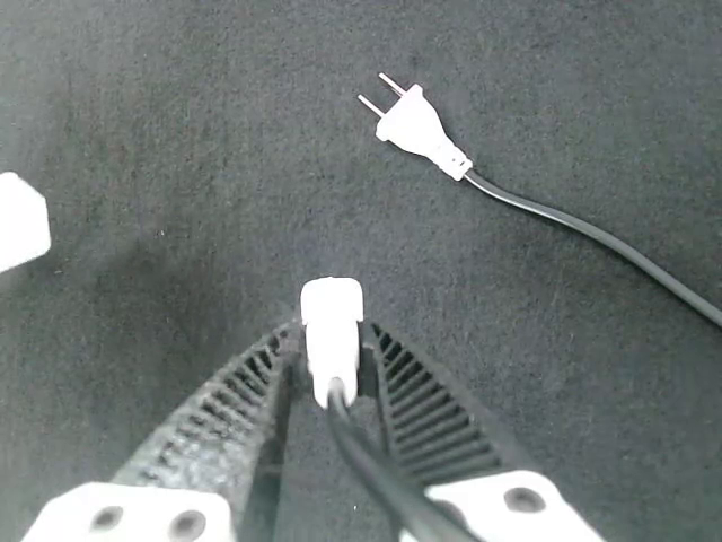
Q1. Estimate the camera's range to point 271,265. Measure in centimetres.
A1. Roughly 21.7 cm from the viewpoint.

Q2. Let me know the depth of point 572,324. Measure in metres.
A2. 0.189 m.

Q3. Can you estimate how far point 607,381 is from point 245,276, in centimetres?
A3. I get 14.9 cm.

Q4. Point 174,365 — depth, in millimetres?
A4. I'd say 221 mm.

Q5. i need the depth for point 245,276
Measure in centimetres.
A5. 21.9 cm or so.

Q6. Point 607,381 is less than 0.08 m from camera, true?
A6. no

